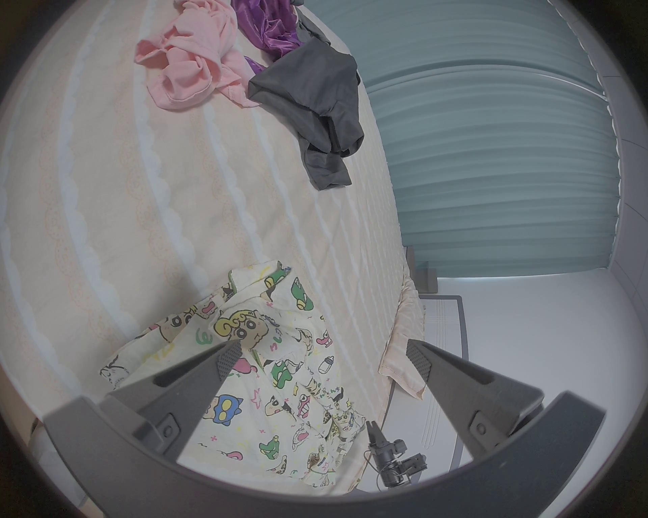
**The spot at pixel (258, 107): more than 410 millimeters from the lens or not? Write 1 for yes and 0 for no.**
0

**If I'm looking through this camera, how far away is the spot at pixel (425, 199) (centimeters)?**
Roughly 126.8 centimeters from the viewpoint.

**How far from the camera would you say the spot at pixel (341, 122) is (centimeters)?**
The spot at pixel (341, 122) sits about 29.0 centimeters away.

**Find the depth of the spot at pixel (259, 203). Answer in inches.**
I'd say 8.1 inches.

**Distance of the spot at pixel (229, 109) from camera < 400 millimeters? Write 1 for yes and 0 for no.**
1

